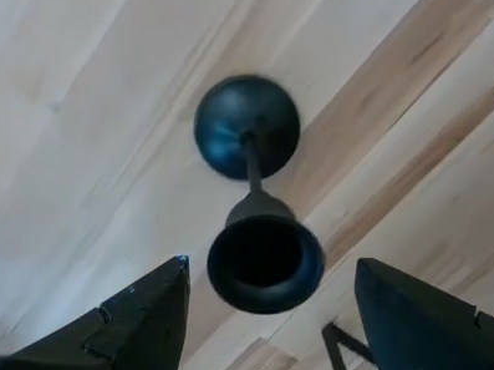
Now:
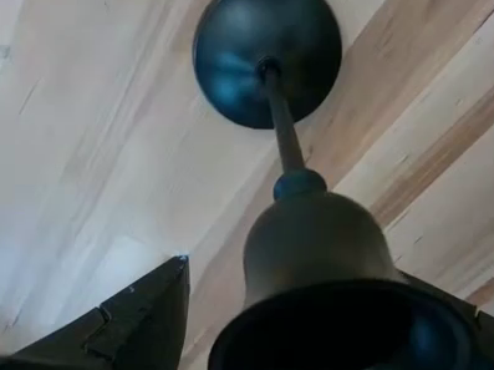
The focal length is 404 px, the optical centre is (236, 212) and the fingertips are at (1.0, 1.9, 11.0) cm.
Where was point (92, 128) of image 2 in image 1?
[111, 170]
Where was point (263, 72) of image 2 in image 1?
[244, 140]
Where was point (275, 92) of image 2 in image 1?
[251, 154]
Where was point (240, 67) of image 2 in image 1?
[228, 135]
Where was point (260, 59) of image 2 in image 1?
[243, 130]
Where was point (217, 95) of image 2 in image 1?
[209, 153]
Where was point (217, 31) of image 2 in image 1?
[213, 109]
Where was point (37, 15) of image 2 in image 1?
[85, 86]
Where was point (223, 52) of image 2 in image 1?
[216, 124]
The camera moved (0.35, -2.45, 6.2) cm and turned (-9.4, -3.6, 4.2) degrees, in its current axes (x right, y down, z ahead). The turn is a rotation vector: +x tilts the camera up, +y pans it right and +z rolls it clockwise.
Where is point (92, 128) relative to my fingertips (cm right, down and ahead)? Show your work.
Same point in image 1: (111, 170)
Lens distortion: small
Without the rotation = (111, 170) rotated by (9.4, 3.6, -4.2) degrees = (130, 111)
Shift in x = 130 - 92 = 38 px
Pixels from centre = 130 - 236 = -106 px
Depth = (focal length · move right - pixels from centre · move ahead) / shift = (404 · 0.35 - (-106) · 6.2) / 38 = (141.4 - (-657.2)) / 38 = 798.6 / 38 = 21.0 cm
Right of the camera = (x - centre x) · depth / focal length = (92 - 236) · 21.0 / 404 = -7.5 cm
Down from the camera = (y - centre y) · depth / focal length = (128 - 212) · 21.0 / 404 = -4.4 cm
Offset = (right, down, depth) - fingertips = (-7.5, -4.4, 21.0) - (1.0, 1.9, 11.0) = (-8.5, -6.3, 10.0) cm
Between the fingers? no
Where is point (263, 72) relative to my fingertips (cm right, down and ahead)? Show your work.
Same point in image 1: (244, 140)
Lens distortion: small
Without the rotation = (244, 140) rotated by (9.4, 3.6, -4.2) degrees = (262, 67)
Shift in y = 67 - 72 = -5 px, too small to triangulate
Depth ≈ 17.4 cm
Right of the camera = (x - centre x) · depth / focal length = (263 - 236) · 17.4 / 404 = 1.2 cm
Down from the camera = (y - centre y) · depth / focal length = (72 - 212) · 17.4 / 404 = -6.0 cm
Offset = (right, down, depth) - fingertips = (1.2, -6.0, 17.4) - (1.0, 1.9, 11.0) = (0.2, -7.9, 6.4) cm
Between the fingers? no
